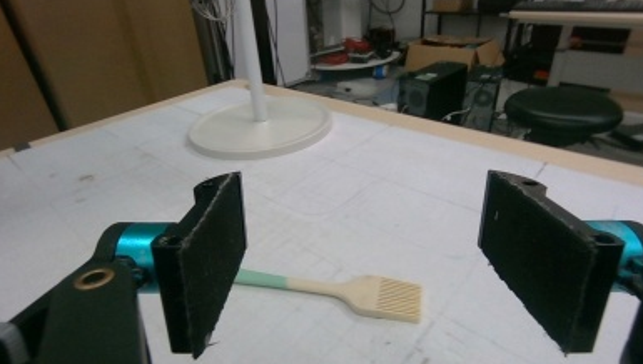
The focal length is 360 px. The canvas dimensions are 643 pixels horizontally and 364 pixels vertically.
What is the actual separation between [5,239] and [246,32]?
341 mm

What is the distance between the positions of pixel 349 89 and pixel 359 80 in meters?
0.203

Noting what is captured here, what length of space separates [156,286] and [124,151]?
19.46 inches

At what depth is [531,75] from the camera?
2.574 m

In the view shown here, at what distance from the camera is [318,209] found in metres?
0.351

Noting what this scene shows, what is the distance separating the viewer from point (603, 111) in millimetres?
1009

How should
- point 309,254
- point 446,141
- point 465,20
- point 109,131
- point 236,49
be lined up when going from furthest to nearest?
1. point 465,20
2. point 236,49
3. point 109,131
4. point 446,141
5. point 309,254

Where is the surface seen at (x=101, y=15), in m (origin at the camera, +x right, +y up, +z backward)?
(-0.977, 0.737, -1.607)

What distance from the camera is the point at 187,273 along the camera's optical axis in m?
0.070

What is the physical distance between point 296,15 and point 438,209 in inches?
92.41

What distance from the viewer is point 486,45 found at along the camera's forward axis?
244.7 cm

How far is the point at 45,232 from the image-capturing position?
1.150 ft

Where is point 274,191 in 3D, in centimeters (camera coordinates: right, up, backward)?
(-4.9, -1.0, -38.7)

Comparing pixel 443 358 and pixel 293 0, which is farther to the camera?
pixel 293 0

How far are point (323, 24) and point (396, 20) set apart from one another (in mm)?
741

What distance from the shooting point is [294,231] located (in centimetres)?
32.5

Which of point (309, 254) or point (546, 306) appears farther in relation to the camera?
point (309, 254)

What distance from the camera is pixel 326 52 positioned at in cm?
301.4

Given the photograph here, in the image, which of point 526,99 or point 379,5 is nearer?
point 526,99

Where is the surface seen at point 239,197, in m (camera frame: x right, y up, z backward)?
(-0.024, -0.005, -0.108)

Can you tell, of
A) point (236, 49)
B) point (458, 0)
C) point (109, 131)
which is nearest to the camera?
point (109, 131)

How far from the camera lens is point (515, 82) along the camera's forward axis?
8.734 ft

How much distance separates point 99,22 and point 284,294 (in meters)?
1.829
